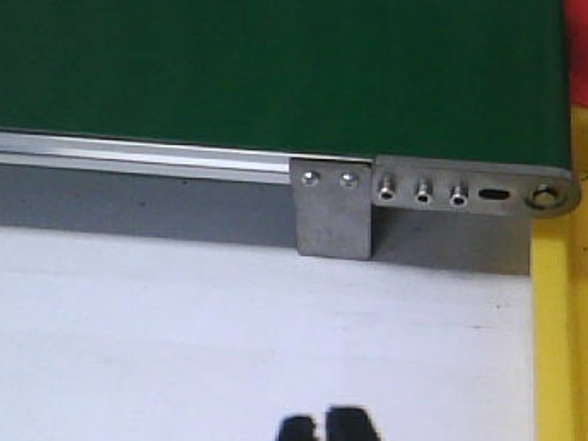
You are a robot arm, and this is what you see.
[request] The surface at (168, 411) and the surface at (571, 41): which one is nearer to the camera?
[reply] the surface at (168, 411)
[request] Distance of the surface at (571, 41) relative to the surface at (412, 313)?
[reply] around 189 millimetres
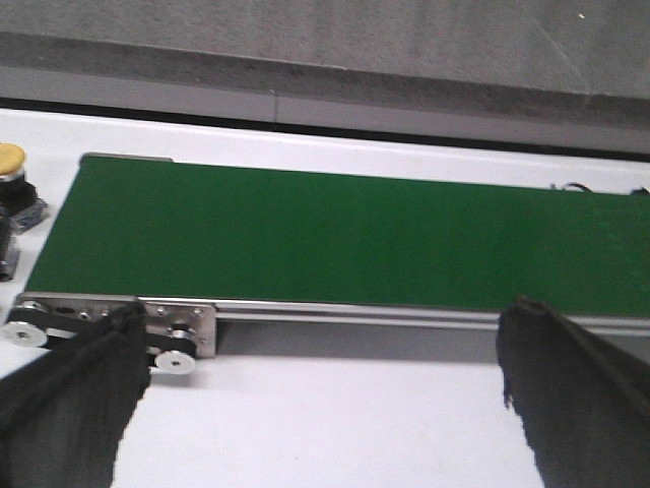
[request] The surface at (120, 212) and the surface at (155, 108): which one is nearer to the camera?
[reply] the surface at (120, 212)
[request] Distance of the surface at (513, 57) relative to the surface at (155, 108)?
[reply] around 451 millimetres
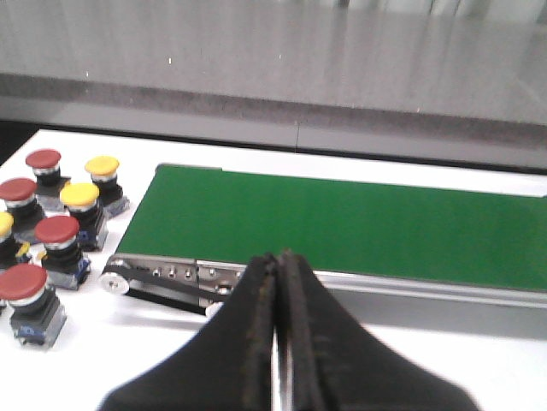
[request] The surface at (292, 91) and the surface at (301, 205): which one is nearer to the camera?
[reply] the surface at (301, 205)
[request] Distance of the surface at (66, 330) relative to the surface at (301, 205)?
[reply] around 259 millimetres
